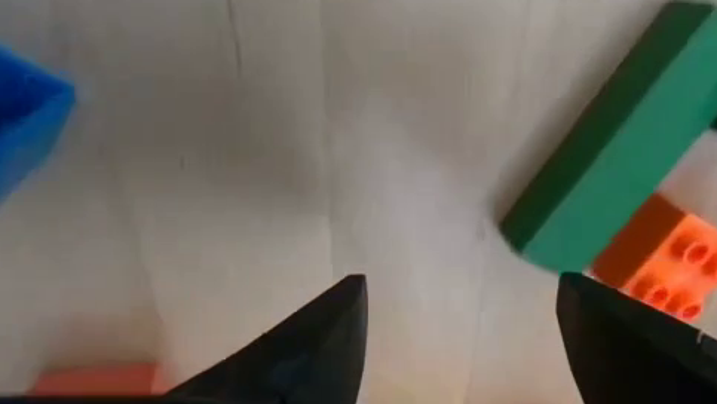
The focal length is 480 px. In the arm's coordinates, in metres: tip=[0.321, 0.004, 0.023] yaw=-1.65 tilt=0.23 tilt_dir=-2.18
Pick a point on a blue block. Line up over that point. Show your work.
Blue block: pixel (8, 103)
Going straight down, the gripper lands at: (428, 237)
Offset right in the picture: about -0.081 m
Offset up in the picture: about 0.047 m
Picture right, in the arm's axes = (cos(yaw), sin(yaw)) = (cos(-1.65), sin(-1.65)) = (-0.079, -0.997)
Picture up, in the arm's axes = (-sin(yaw), cos(yaw)) = (0.997, -0.079)
Move = offset right * picture right + offset up * picture up = -0.081 * (-0.079, -0.997) + 0.047 * (0.997, -0.079) = (0.053, 0.077) m
New position = tip + move = (0.321, 0.004) + (0.053, 0.077) = (0.374, 0.081) m
Length of the move = sqrt(0.053^2 + 0.077^2) = 0.093 m
Lined up before moving (within 0.02 m)? 0.093 >= 0.02, so no
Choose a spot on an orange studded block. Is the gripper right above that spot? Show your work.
Orange studded block: pixel (671, 259)
Going straight down, the gripper lands at: (428, 237)
Offset right in the picture: about 0.068 m
Offset up in the picture: about -0.006 m
Picture right, in the arm's axes = (cos(yaw), sin(yaw)) = (cos(-1.65), sin(-1.65)) = (-0.079, -0.997)
Picture up, in the arm's axes = (-sin(yaw), cos(yaw)) = (0.997, -0.079)
Move = offset right * picture right + offset up * picture up = 0.068 * (-0.079, -0.997) + (-0.006) * (0.997, -0.079) = (-0.011, -0.067) m
New position = tip + move = (0.321, 0.004) + (-0.011, -0.067) = (0.310, -0.063) m
Length of the move = sqrt((-0.011)^2 + (-0.067)^2) = 0.068 m
Lined up (within 0.02 m)? 0.068 >= 0.02, so no
